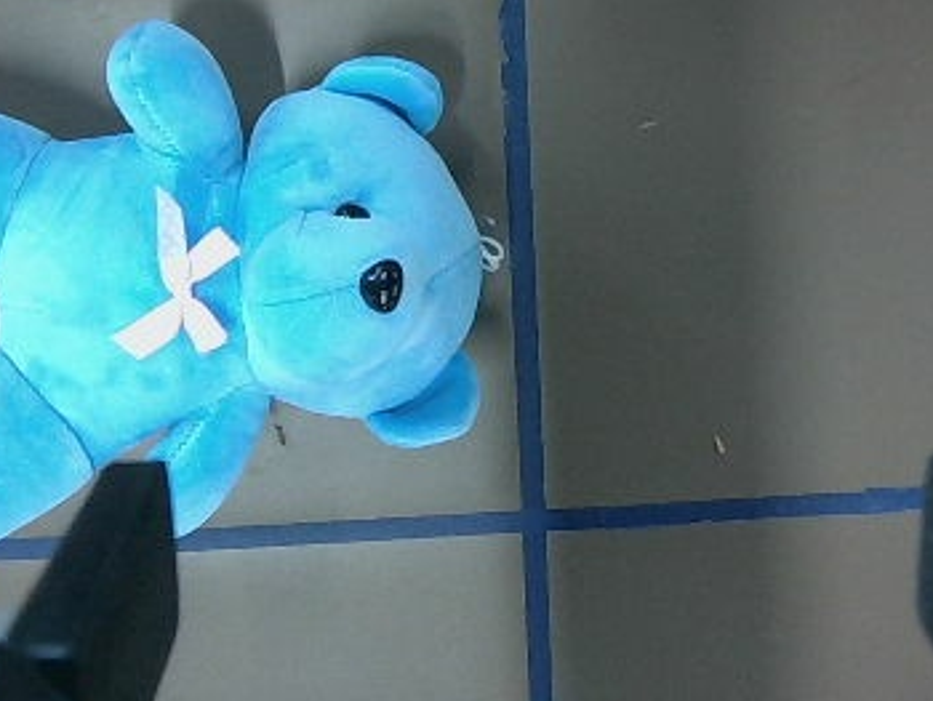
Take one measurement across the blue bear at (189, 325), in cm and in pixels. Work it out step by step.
True span ≈ 15.1 cm
Edges: (107, 59), (236, 477)
Span in pixels = √((236 − 107)² + (477 − 59)²) = 437 px
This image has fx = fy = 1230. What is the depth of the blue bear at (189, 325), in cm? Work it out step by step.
Distance from the camera = focal length × true span ÷ span in pixels = 1230 × 15.1 ÷ 437 = 42.5 cm
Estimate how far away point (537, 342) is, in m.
0.481
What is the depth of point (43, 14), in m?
0.461
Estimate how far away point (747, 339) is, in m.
0.482
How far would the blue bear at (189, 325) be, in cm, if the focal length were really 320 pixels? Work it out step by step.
Distance from the camera = focal length × true span ÷ span in pixels = 320 × 15.1 ÷ 437 = 11.1 cm
